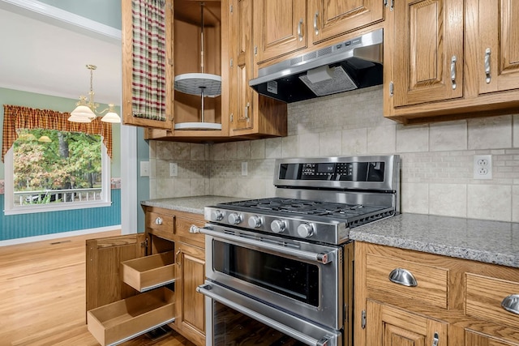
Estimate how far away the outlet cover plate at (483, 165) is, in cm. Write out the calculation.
Endpoints: (482, 155), (482, 179)
Physical size: about 10.8 cm
Size in pixels = 179 - 155 = 24 px
Focal length: about 300 px
Distance = focal length * physical size / size in pixels = 300 * 10.8 / 24 = 135.0 cm
